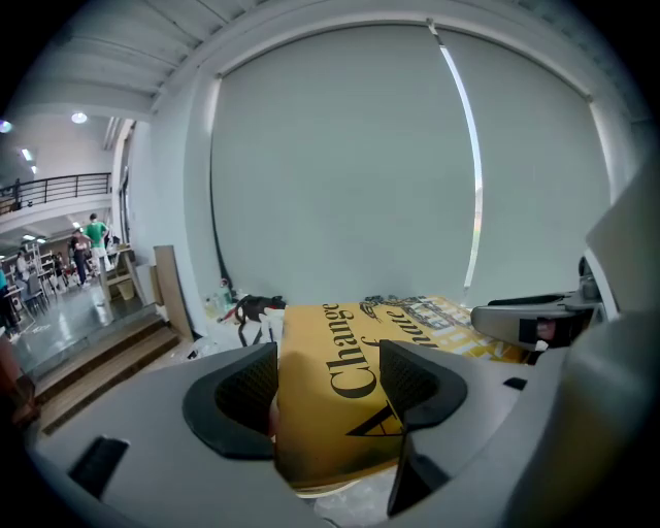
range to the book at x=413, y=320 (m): 0.119
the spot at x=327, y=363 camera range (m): 0.078
